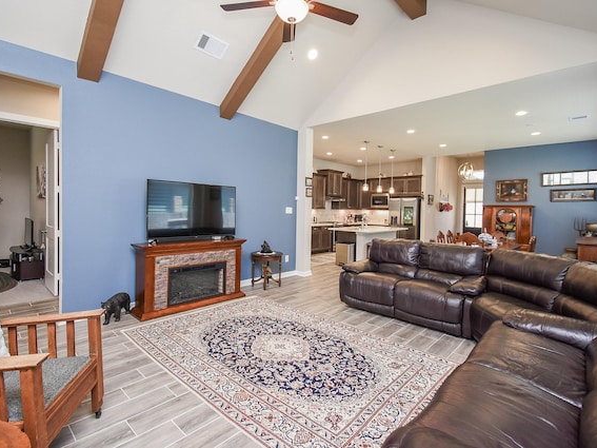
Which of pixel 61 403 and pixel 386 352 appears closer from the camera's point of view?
pixel 61 403

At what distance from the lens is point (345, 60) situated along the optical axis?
5.13 meters

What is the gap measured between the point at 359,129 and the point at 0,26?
5270 mm

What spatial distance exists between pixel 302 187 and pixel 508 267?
3790mm

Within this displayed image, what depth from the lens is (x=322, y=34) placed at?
4475 mm

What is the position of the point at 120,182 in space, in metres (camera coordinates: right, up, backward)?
(-2.25, 0.52, -3.91)

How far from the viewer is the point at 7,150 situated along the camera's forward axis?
6.94 meters

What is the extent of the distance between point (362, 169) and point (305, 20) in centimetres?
821

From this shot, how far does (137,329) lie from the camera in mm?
3413

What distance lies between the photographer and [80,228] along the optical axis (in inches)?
143

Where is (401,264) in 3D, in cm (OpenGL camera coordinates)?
(143, -56, -431)

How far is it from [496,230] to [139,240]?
8.14 m

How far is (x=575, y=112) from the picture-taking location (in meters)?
4.97

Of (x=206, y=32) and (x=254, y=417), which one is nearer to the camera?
(x=254, y=417)

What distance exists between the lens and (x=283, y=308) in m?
4.19

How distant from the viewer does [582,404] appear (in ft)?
4.94

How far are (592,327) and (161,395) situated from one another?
3071 mm

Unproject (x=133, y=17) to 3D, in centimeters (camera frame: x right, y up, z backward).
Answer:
(-179, 224, -335)

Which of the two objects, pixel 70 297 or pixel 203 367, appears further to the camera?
pixel 70 297

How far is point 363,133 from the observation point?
21.8ft

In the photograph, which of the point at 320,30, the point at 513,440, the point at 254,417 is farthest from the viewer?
the point at 320,30

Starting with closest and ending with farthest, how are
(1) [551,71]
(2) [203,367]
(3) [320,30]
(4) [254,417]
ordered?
(4) [254,417] → (2) [203,367] → (1) [551,71] → (3) [320,30]

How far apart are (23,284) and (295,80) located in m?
5.69
